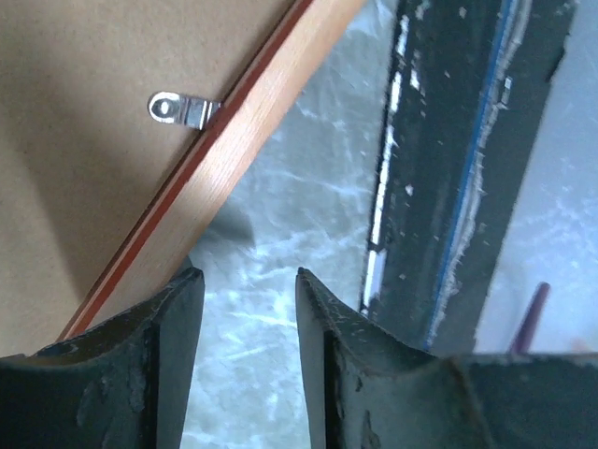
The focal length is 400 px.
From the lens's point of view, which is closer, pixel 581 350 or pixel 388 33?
pixel 388 33

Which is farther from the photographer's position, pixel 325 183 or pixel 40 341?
pixel 325 183

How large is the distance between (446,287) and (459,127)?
0.342 ft

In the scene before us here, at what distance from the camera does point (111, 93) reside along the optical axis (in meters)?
0.108

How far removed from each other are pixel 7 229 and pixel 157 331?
0.061 meters

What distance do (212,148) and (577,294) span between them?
0.432 metres

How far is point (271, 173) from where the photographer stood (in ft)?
0.498

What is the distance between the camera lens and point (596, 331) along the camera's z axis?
1.730 feet

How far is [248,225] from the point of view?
6.14 inches

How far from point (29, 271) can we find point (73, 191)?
0.029 meters

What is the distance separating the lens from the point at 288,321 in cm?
19.2

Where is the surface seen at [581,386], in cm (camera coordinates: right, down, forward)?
(2.2, 1.3, 3.4)

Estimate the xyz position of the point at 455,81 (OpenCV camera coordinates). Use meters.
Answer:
(0.070, -0.064, 0.187)

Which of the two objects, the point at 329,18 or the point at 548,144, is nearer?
the point at 329,18

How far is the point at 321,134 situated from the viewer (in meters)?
0.158

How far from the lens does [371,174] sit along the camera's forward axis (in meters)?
0.183

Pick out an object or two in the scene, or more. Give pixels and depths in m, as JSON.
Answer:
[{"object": "small metal clip", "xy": [181, 109], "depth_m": 0.121}]

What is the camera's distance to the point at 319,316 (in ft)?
0.315
